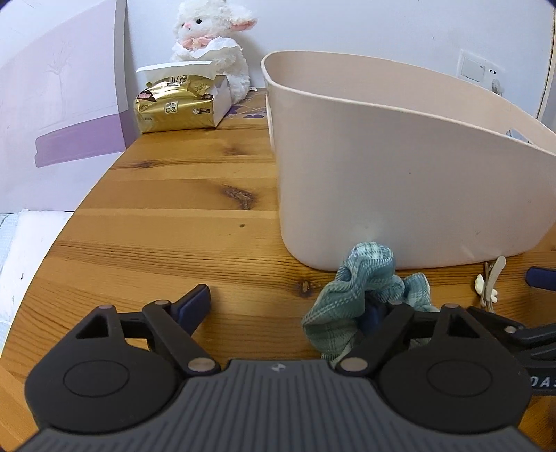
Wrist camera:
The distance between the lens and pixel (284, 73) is 22.5cm.
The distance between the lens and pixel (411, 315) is 8.5cm.
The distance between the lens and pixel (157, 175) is 26.6cm.
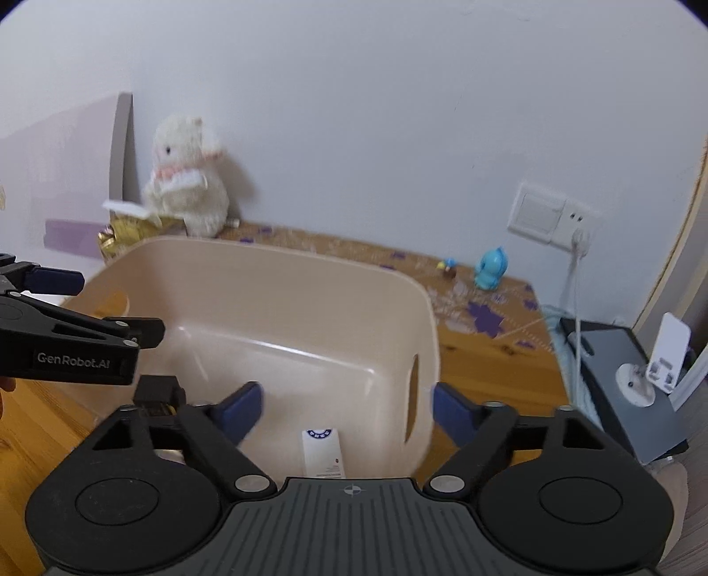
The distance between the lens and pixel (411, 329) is 27.8cm.
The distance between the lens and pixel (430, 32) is 35.4cm.
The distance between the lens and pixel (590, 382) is 42.9cm.
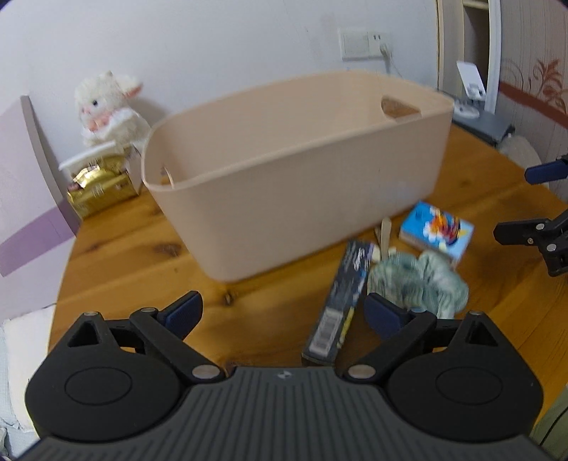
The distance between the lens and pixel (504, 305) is 16.7cm.
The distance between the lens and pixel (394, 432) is 3.7cm.
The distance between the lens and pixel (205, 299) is 23.0cm.
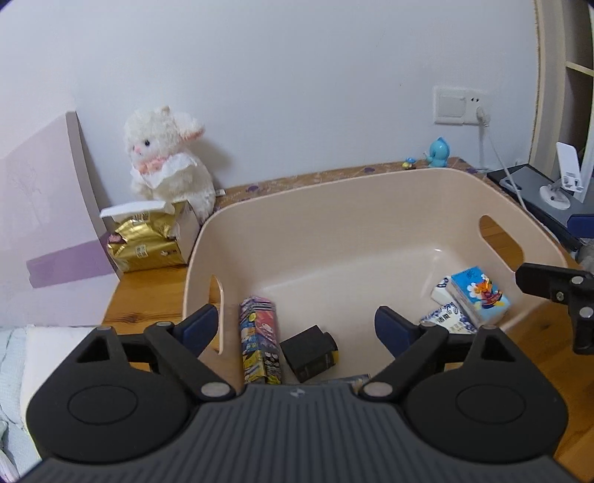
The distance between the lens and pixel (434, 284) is 29.7cm.
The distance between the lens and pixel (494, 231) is 35.6cm.
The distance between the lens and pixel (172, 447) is 3.8cm.
